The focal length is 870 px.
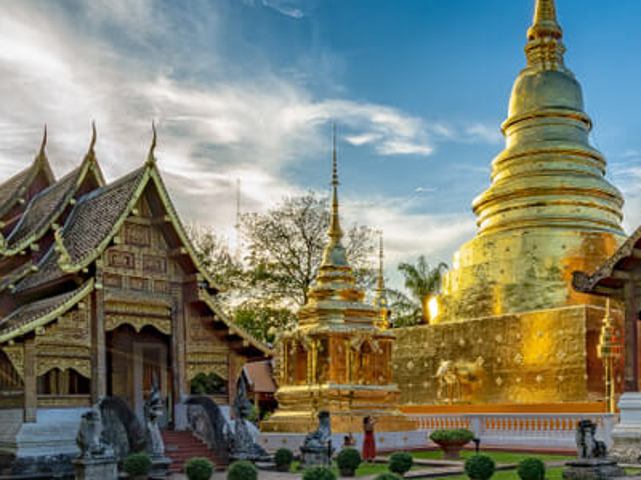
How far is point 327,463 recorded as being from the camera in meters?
17.2

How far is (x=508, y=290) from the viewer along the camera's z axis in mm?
29146

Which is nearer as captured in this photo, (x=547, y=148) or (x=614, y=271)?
(x=614, y=271)

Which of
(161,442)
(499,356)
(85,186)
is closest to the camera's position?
(161,442)

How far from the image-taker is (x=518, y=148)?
1241 inches

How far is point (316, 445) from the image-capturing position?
17.5m

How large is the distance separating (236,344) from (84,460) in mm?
5034

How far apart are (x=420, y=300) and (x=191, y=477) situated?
99.6 feet

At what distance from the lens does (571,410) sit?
82.6ft

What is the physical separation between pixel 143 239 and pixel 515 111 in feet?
58.5

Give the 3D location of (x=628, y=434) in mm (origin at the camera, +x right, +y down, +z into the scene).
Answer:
(6197, 3929, 16611)

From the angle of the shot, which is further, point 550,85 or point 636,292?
point 550,85

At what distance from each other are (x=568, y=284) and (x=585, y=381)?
3833 mm

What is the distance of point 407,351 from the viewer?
32029 millimetres

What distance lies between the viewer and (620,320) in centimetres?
2588

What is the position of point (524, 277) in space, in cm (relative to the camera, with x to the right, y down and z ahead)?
(702, 129, 2893)

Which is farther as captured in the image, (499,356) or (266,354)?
(499,356)

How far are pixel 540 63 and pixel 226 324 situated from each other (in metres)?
19.2

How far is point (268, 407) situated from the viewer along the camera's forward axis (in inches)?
1688

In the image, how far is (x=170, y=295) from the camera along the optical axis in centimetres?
1963

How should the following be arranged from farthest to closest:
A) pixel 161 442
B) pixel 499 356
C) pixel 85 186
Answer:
pixel 499 356 → pixel 85 186 → pixel 161 442

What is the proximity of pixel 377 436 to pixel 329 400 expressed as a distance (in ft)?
5.94

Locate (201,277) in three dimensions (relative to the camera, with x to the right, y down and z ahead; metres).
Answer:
(-2.49, 0.83, 19.81)
